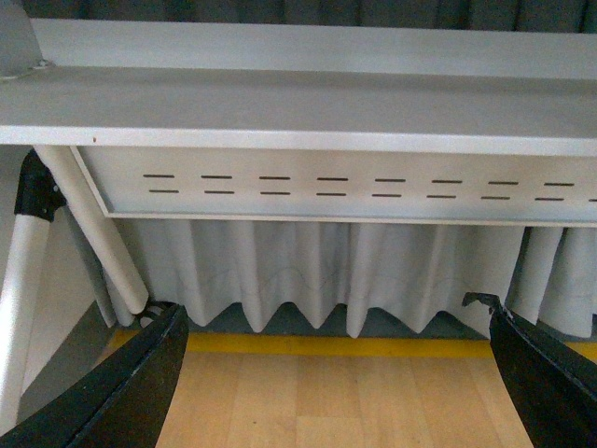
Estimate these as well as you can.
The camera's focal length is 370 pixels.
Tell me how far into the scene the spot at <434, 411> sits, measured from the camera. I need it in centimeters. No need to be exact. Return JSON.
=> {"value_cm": 70}
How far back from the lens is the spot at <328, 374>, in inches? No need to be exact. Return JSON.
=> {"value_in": 30}
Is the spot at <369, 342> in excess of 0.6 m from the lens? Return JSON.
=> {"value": true}
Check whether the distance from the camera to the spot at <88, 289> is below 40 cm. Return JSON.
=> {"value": false}
